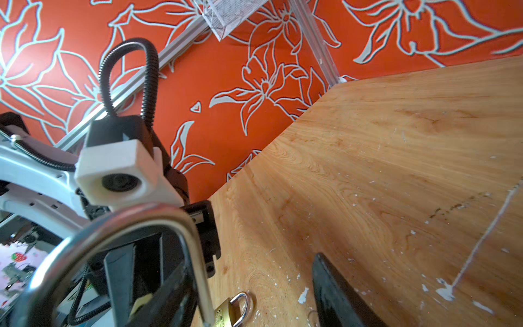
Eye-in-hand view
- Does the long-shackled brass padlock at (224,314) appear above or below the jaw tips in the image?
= below
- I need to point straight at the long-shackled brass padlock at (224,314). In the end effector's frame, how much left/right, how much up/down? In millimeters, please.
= 44 left and 228 down
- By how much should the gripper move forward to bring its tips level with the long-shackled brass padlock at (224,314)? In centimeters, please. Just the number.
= 8.4
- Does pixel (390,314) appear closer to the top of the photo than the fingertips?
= no
